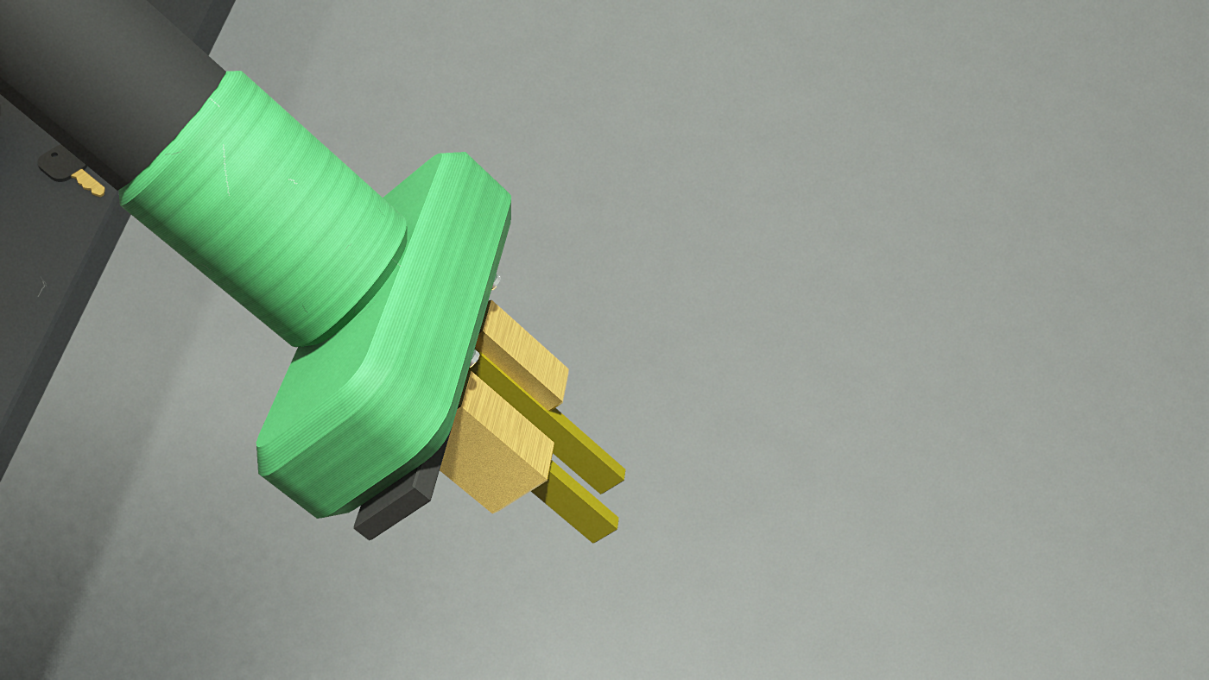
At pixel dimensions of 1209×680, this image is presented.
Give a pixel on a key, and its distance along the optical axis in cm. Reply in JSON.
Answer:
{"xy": [68, 169], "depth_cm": 87.1}

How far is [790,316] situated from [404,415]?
5.580 feet

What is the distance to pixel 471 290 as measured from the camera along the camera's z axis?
37.6 centimetres

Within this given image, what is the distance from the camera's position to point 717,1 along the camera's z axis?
2.382 metres

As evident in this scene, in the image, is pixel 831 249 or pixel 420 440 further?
pixel 831 249

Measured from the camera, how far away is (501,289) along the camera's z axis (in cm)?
198.0

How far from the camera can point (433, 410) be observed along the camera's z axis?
0.339 m

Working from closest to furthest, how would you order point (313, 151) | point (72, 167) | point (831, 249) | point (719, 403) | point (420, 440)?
point (420, 440), point (313, 151), point (72, 167), point (719, 403), point (831, 249)

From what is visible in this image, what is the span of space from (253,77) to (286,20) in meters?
0.133

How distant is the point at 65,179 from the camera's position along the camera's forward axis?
0.868 m

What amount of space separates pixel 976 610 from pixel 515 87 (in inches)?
40.20

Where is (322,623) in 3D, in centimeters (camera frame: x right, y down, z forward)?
(-32.1, 32.3, 166.6)

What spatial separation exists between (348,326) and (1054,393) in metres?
1.752

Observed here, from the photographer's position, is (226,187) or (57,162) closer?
(226,187)

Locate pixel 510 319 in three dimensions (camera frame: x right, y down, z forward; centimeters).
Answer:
(-2.6, -0.6, 41.2)

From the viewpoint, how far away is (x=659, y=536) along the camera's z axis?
1.781 metres

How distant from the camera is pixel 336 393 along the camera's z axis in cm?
33.5

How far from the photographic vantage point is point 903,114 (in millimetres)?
2273
